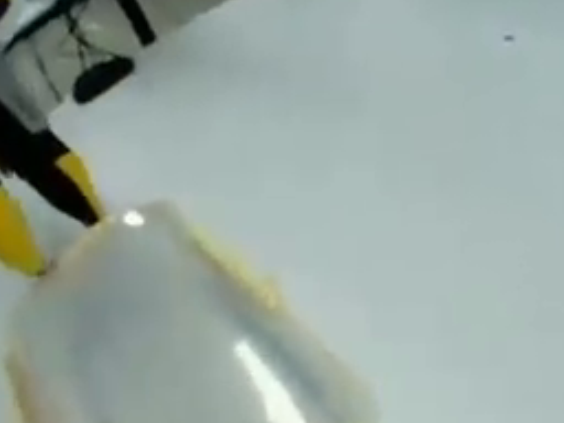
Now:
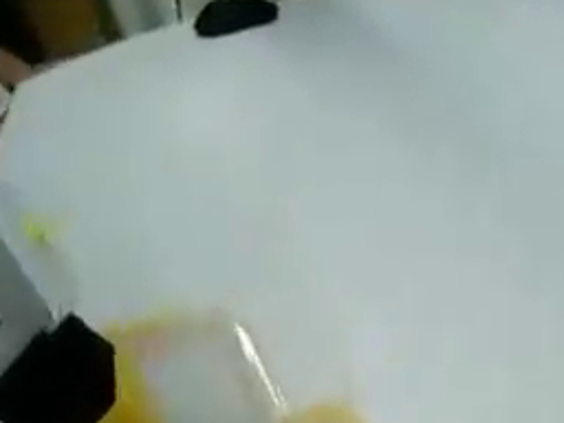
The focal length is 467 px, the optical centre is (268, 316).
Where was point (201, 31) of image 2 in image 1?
[80, 99]
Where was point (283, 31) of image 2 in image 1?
[146, 73]
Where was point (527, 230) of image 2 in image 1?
[364, 107]
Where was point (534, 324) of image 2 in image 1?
[390, 156]
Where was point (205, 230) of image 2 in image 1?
[129, 212]
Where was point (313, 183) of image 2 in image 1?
[197, 151]
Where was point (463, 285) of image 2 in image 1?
[325, 157]
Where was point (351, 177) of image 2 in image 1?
[222, 135]
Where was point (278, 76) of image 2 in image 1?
[150, 101]
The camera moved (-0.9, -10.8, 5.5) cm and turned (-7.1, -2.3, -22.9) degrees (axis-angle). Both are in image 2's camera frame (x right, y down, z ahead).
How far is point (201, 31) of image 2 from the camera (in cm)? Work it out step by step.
In image 1: (80, 99)
Lens distortion: too large to triangulate
Depth by eye ≈ 46.9 cm
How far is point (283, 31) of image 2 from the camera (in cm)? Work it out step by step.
In image 1: (146, 73)
Lens distortion: too large to triangulate
Depth by eye ≈ 45.5 cm
